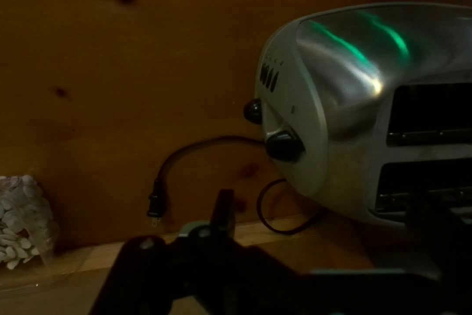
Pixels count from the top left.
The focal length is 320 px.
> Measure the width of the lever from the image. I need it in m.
approx. 0.025 metres
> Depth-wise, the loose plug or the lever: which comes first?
the lever
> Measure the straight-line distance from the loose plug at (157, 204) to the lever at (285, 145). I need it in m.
approx. 0.232 metres
